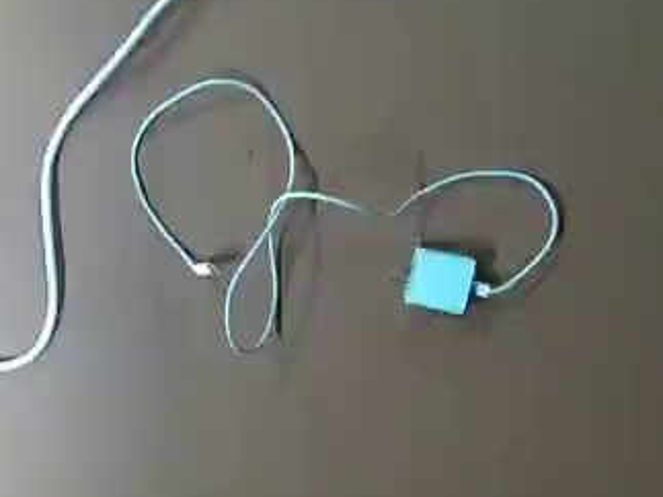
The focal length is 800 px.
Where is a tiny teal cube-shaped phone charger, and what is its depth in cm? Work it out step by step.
Position in the image: (438, 286)
Edges: (409, 274), (473, 288)
Apparent size = √((473 - 409)² + (288 - 274)²) = 66 px
Real size ≈ 4.8 cm
Distance = focal length × real size / apparent size = 800 × 4.8 / 66 = 58.2 cm
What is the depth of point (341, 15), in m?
0.569
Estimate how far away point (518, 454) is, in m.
0.631
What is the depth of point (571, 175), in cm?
58.6
